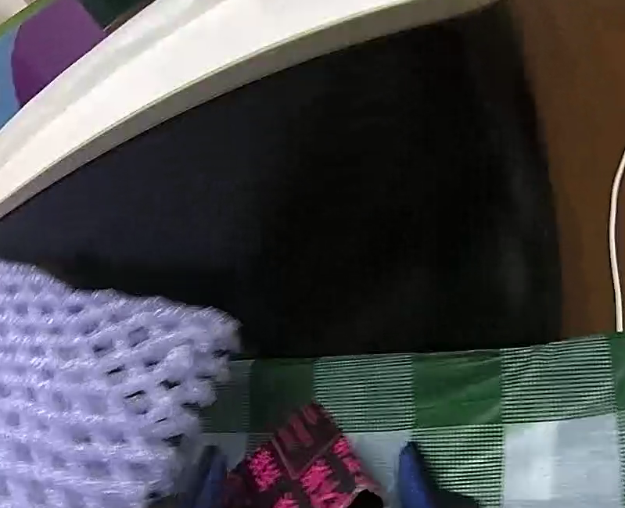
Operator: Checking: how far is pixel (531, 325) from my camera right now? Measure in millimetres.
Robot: Approximately 123 mm
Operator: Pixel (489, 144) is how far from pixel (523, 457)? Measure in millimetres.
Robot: Approximately 77 mm
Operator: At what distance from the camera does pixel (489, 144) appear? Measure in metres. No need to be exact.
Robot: Approximately 0.09 m
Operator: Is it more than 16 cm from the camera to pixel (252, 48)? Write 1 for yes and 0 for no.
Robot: 0
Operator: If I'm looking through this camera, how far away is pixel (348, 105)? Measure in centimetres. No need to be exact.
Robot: Approximately 9 cm
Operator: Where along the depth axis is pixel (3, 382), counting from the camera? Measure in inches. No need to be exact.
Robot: Approximately 4 in
